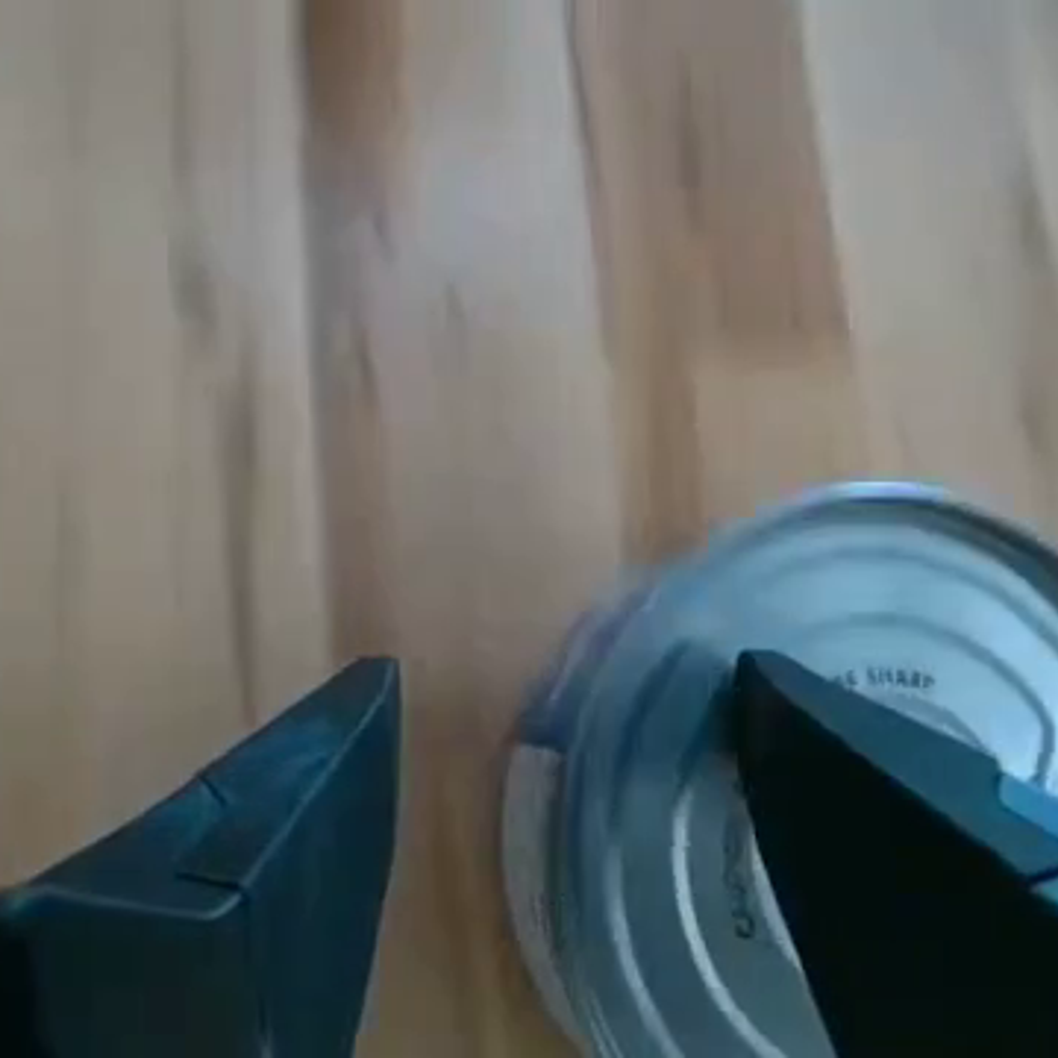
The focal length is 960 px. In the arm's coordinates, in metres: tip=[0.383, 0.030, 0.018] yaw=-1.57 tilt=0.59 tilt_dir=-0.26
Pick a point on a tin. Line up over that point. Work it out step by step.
Tin: pixel (880, 583)
Where the gripper would land: (584, 693)
Offset right in the image ≈ 0.037 m
Offset up in the image ≈ 0.014 m
Image right, in the arm's axes = (cos(yaw), sin(yaw)) = (cos(-1.57), sin(-1.57)) = (0.001, -1.000)
Image up, in the arm's axes = (-sin(yaw), cos(yaw)) = (1.000, 0.001)
Move = offset right × image right + offset up × image up = 0.037 × (0.001, -1.000) + 0.014 × (1.000, 0.001) = (0.014, -0.037) m
Goal = tip + move = (0.383, 0.030) + (0.014, -0.037) = (0.397, -0.007) m
Distance to move = √(0.014² + (-0.037)²) = 0.040 m
Lined up before the move (within 0.02 m)? 0.040 ≥ 0.02, so no
